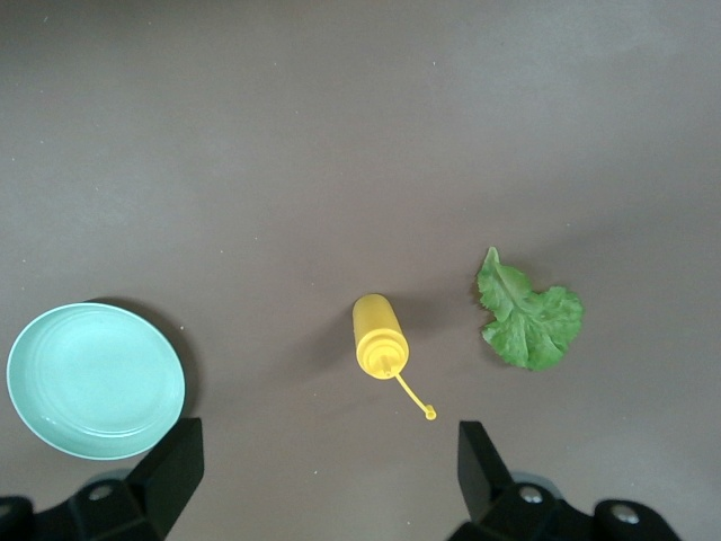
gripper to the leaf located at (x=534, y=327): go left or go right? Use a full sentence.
Measured against the claw, the leaf located at (x=534, y=327) lies right.

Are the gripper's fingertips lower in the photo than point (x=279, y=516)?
No.

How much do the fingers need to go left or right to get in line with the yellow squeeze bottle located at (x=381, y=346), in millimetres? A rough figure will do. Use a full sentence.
For the fingers to line up with the yellow squeeze bottle located at (x=381, y=346), the hand should shift 29 millimetres to the right.

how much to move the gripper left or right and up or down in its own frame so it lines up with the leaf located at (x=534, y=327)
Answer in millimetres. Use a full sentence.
It's 227 millimetres to the right and 52 millimetres down in the gripper's frame.

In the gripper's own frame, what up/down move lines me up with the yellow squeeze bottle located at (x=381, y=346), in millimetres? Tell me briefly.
Shift 31 millimetres down.

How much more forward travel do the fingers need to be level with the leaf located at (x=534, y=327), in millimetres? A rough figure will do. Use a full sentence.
The gripper's remaining advance to be level with the leaf located at (x=534, y=327) is 371 millimetres.

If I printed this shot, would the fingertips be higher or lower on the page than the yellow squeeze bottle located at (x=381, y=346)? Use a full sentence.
In the shot, the fingertips appear lower than the yellow squeeze bottle located at (x=381, y=346).

